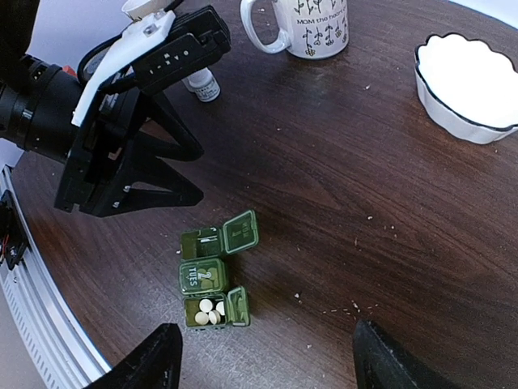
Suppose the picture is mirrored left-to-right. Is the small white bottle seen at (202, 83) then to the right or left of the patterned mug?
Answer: Right.
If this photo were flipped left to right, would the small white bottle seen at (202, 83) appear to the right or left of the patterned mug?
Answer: Right.
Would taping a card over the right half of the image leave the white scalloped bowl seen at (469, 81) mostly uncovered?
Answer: No.
